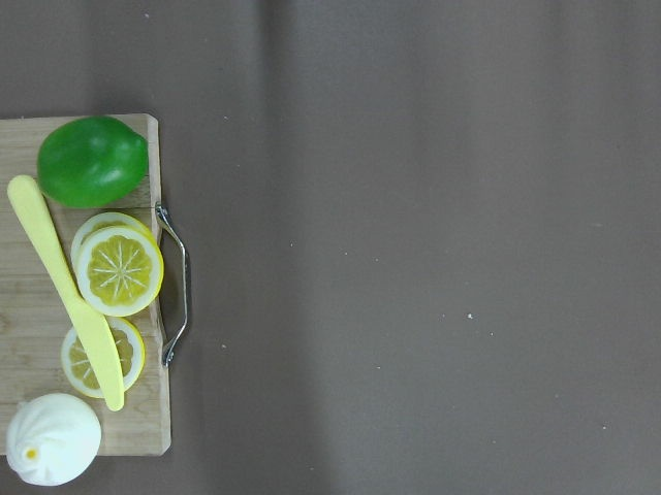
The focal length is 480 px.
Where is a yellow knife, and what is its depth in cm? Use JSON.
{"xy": [63, 288], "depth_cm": 32.3}
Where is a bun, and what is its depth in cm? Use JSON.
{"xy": [52, 441], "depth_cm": 30.2}
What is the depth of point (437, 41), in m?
0.33
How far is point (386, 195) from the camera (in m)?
0.34
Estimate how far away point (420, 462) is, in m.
0.34
